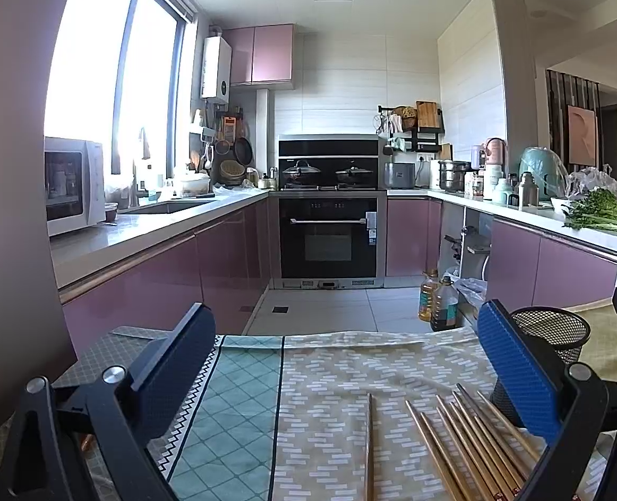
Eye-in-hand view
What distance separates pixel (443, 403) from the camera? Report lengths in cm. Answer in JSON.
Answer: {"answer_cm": 28.3}
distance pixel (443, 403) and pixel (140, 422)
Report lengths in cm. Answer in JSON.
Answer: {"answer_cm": 29.9}
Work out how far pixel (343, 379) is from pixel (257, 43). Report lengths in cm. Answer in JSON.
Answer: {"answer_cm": 281.4}
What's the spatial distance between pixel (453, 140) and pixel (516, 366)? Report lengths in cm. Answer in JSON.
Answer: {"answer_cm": 277.5}
